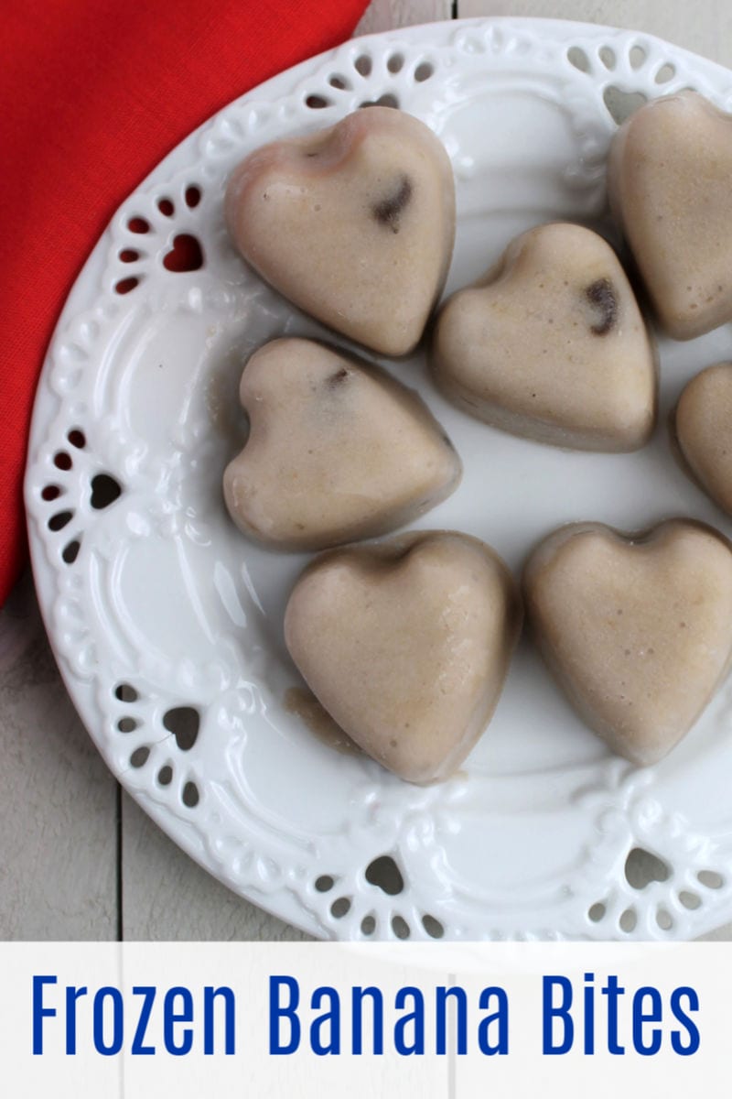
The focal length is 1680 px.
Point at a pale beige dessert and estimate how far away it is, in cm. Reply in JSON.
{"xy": [407, 647], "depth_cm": 33.8}
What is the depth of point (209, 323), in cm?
35.8
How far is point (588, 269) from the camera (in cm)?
34.1
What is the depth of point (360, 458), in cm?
34.1
